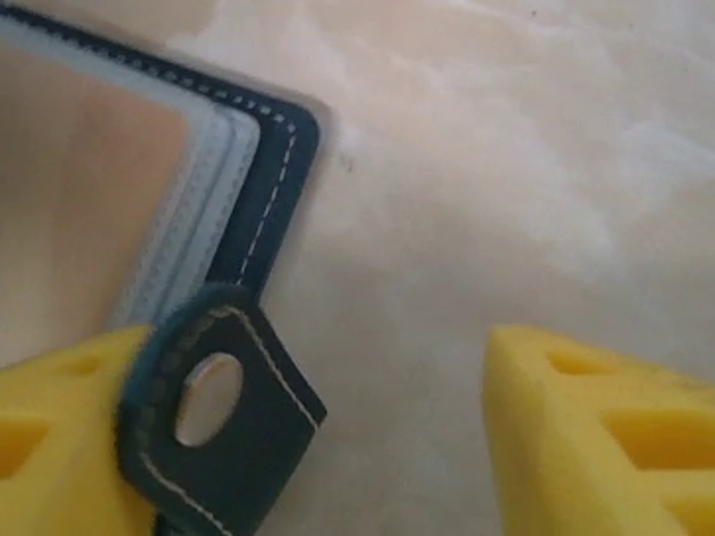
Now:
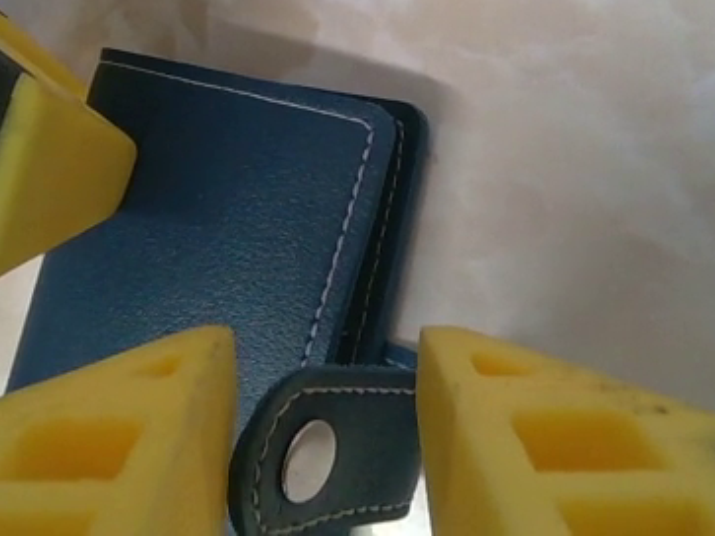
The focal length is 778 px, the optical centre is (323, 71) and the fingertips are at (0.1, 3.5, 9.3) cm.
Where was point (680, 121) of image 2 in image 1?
[607, 164]
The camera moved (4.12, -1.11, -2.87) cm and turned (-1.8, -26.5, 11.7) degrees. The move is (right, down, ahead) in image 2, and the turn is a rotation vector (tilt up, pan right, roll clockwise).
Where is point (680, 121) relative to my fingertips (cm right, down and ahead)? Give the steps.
In image 1: (607, 164)
Lens distortion: small
Without the rotation = (607, 164) rotated by (1.8, 26.5, -11.7) degrees = (1158, 41)
Disparity in x = 1158 − 680 = 478 px
Pixels from centre = 1158 − 323 = 835 px
Depth = (focal length × move right − pixels from centre × move ahead) ÷ disparity = (778 × 4.12 − 835 × (-2.87)) ÷ 478 = (3205.36 − (-2396.45)) ÷ 478 = 5601.81 ÷ 478 = 11.7 cm
Right of the camera = (x − centre x) × depth ÷ focal length = (680 − 323) × 11.7 ÷ 778 = 5.4 cm
Down from the camera = (y − centre y) × depth ÷ focal length = (121 − 71) × 11.7 ÷ 778 = 0.8 cm
Offset = (right, down, depth) − fingertips = (5.4, 0.8, 11.7) − (0.1, 3.5, 9.3) = (5.3, -2.7, 2.4) cm
Between the fingers? no
